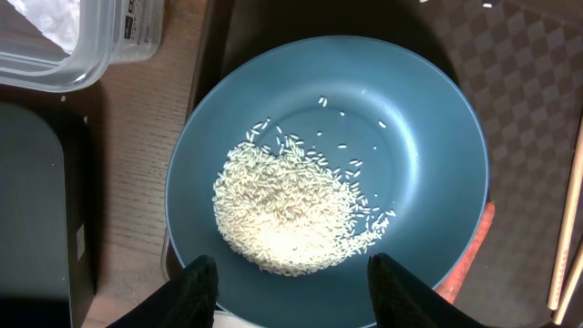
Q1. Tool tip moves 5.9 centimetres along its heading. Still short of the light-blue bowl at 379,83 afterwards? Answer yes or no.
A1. yes

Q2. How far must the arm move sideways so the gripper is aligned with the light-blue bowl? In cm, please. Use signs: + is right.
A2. 6

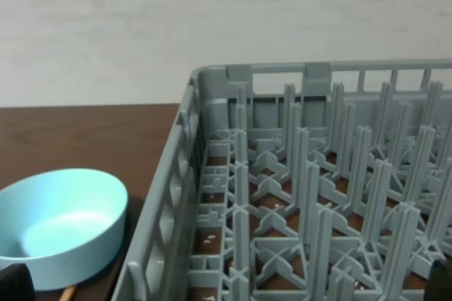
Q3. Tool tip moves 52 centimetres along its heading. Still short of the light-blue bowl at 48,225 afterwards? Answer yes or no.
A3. no

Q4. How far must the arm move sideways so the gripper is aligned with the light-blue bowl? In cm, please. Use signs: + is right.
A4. -17

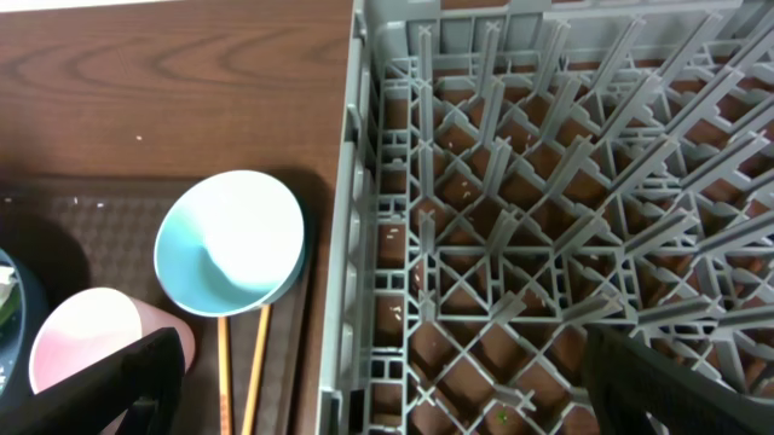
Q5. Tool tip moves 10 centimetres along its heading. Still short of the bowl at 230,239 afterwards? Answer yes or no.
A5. yes

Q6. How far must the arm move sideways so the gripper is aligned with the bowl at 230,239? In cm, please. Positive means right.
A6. -14

